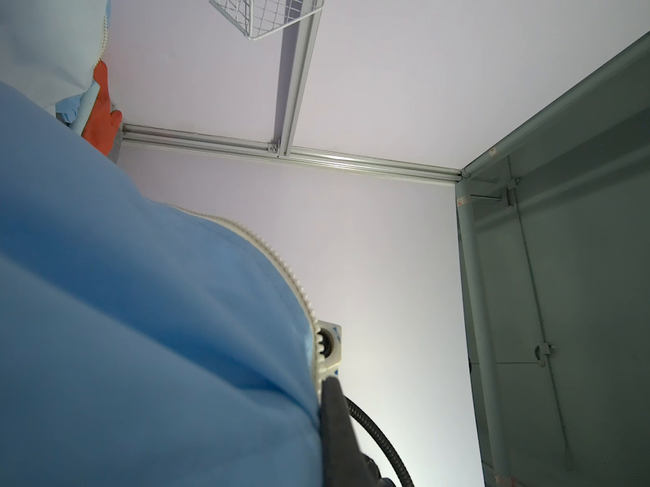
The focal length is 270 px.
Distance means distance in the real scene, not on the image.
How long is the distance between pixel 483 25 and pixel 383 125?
0.250 meters

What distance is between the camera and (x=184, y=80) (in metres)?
0.539

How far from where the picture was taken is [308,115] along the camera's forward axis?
63.0cm

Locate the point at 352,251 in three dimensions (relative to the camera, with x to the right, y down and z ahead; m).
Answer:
(0.071, 0.021, 0.760)

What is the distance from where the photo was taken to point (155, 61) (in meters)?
0.498

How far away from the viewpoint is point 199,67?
51.6 cm

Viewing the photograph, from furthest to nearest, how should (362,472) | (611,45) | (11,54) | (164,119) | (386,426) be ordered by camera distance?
1. (386,426)
2. (164,119)
3. (611,45)
4. (11,54)
5. (362,472)

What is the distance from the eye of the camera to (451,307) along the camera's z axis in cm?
80.7

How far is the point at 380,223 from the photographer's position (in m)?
0.799

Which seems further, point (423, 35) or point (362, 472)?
point (423, 35)

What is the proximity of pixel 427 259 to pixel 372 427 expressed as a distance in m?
0.655

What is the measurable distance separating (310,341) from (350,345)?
65.4cm

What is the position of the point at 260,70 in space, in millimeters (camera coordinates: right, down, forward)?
(-130, -321, 529)

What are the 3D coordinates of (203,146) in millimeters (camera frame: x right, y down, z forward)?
(-318, -238, 689)

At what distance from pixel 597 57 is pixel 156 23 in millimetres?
778

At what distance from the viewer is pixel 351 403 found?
10.69 inches

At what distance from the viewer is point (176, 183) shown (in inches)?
26.35

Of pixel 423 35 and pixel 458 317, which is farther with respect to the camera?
pixel 458 317

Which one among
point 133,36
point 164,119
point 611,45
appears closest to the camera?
point 133,36

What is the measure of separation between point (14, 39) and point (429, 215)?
85.7 cm

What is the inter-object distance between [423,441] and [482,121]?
74.4 cm

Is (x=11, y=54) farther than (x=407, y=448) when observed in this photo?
No

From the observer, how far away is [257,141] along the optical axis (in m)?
0.723
